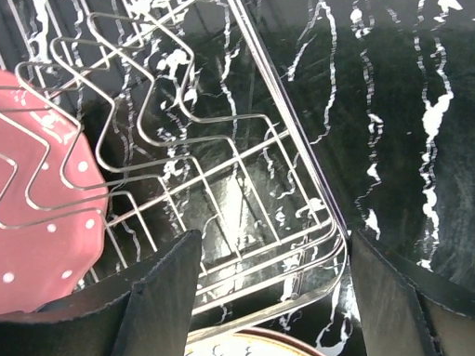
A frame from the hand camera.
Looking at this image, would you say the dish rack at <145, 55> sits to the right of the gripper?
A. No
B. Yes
A
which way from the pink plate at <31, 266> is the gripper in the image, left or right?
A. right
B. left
A
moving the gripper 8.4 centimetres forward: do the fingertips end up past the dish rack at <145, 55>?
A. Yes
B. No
B
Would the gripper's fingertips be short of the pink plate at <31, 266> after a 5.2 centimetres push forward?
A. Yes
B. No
B
